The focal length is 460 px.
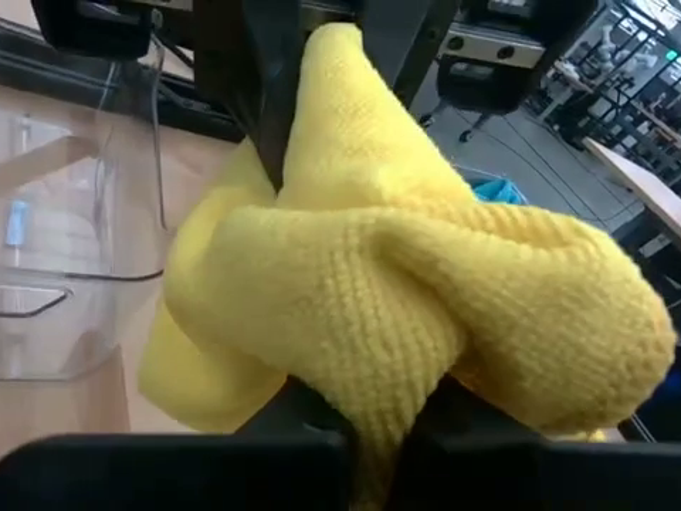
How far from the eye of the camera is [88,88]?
0.392m

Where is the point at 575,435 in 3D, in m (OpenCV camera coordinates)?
(0.035, 0.027, 0.070)

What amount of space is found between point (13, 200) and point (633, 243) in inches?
98.89

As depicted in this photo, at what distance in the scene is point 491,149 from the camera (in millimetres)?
3965

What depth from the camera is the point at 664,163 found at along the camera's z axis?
14.061ft

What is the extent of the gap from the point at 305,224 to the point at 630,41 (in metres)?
5.421

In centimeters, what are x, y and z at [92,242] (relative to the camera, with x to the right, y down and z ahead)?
(-17.3, -0.9, 31.1)

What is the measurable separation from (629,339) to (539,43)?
0.459ft

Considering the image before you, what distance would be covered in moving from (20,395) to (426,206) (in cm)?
24.5

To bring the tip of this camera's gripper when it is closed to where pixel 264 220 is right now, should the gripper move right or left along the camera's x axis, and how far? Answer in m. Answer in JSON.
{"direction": "left", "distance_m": 0.018}

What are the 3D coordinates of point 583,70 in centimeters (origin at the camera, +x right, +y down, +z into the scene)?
(236.8, -180.7, 459.0)

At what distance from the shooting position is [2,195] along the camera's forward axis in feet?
0.970

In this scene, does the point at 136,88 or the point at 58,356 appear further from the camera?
the point at 136,88

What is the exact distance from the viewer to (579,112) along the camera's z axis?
465.4 centimetres

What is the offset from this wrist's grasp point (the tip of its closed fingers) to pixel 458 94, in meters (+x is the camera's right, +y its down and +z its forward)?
(0.042, -0.083, 0.075)

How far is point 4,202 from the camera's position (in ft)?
0.962

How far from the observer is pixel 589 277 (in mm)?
66

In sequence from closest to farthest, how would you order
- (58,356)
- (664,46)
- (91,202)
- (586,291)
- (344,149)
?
1. (586,291)
2. (344,149)
3. (58,356)
4. (91,202)
5. (664,46)

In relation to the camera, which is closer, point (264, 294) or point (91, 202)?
point (264, 294)

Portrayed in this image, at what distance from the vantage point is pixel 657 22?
4.253 metres

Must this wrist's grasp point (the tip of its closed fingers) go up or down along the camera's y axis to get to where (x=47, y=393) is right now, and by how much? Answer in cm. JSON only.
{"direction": "down", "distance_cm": 5.5}

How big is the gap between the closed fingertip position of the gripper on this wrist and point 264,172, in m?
0.047

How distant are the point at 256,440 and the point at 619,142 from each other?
209.90 inches

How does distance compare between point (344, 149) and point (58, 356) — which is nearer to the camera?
point (344, 149)

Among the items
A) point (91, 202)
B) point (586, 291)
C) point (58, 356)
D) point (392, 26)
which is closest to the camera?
point (586, 291)

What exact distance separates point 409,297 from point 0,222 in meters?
0.313

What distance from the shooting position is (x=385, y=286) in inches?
2.82
